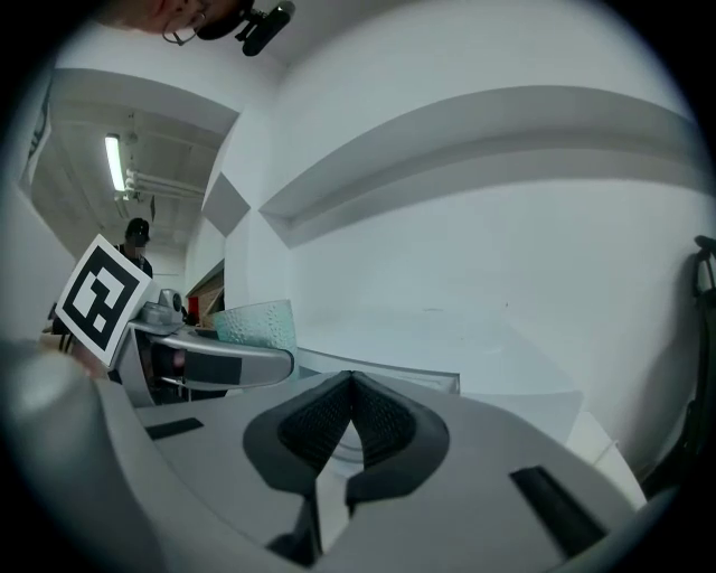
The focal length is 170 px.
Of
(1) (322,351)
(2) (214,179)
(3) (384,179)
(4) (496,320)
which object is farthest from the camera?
(2) (214,179)

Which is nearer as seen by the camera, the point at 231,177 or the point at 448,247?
the point at 448,247

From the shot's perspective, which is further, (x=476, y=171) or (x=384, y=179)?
(x=384, y=179)

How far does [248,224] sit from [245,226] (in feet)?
0.129

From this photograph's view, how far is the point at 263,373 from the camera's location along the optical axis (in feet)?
0.345

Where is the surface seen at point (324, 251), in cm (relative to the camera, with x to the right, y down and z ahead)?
(-12.0, -13.2, 61.2)

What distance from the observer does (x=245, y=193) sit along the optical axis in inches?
22.86

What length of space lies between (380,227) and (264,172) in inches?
23.42

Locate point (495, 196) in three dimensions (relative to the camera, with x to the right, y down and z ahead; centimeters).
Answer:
(33.9, -22.3, 31.9)

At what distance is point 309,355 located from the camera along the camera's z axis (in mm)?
226

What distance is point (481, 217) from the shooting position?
34.1 centimetres

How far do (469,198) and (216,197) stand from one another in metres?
0.996

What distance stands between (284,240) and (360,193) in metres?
0.409

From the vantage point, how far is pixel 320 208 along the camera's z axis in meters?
0.634

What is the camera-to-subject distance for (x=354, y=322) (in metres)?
0.535

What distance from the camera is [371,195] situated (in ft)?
1.663

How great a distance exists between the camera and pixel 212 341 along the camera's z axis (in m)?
0.091

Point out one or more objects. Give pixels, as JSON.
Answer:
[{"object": "cup", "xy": [258, 326]}]
